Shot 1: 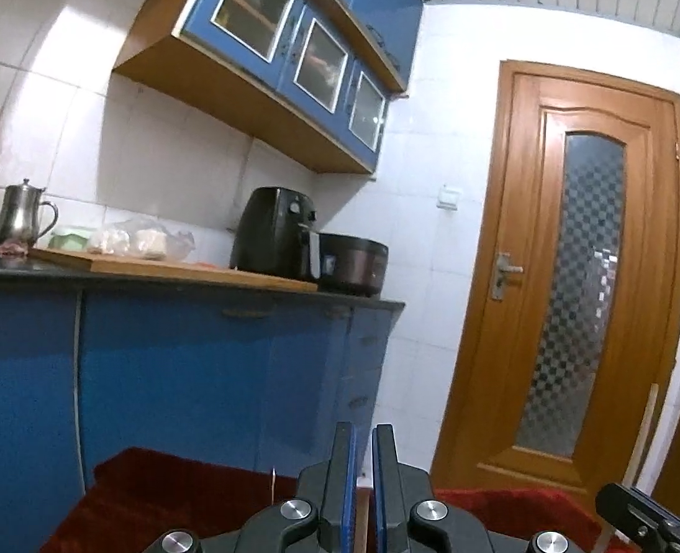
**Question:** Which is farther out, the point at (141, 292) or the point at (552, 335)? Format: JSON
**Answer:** {"result": "point at (552, 335)"}

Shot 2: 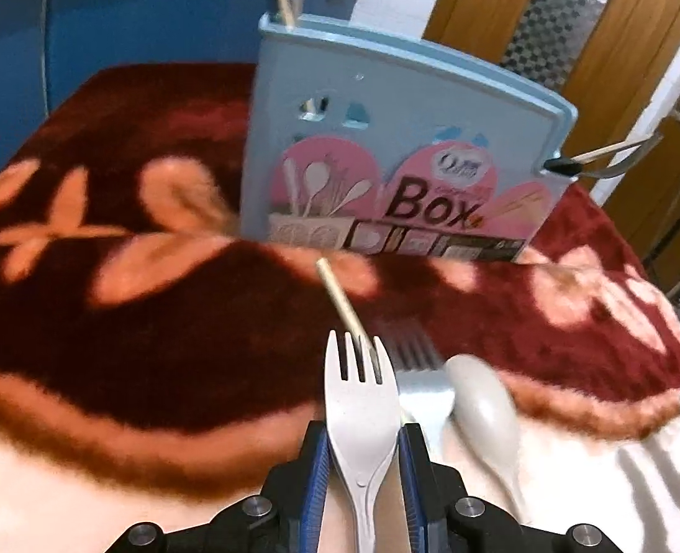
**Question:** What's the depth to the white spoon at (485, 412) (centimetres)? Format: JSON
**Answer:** {"result_cm": 13.9}

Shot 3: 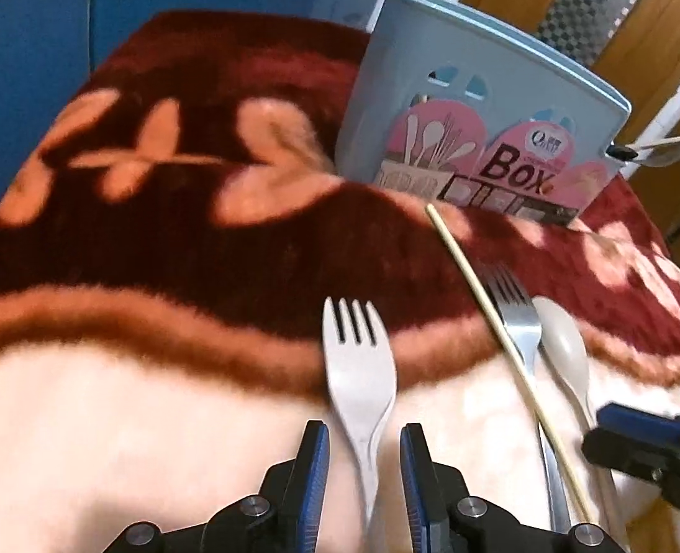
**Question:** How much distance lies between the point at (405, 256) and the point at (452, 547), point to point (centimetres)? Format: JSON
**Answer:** {"result_cm": 13.3}

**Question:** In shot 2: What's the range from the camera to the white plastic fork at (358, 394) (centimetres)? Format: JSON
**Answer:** {"result_cm": 12.5}

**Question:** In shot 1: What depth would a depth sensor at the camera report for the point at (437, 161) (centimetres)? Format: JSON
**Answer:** {"result_cm": 153.6}

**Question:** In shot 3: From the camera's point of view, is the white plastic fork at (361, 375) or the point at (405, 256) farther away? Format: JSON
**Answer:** {"result": "point at (405, 256)"}

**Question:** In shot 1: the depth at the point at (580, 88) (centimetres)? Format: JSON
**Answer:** {"result_cm": 127.0}

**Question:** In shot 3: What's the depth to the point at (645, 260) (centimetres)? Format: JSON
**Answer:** {"result_cm": 26.9}

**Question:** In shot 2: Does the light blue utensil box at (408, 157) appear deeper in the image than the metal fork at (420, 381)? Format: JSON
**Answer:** {"result": true}

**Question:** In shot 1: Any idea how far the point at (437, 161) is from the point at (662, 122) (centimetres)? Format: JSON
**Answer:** {"result_cm": 103.6}

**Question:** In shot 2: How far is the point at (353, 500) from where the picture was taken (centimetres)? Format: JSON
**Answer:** {"result_cm": 10.0}

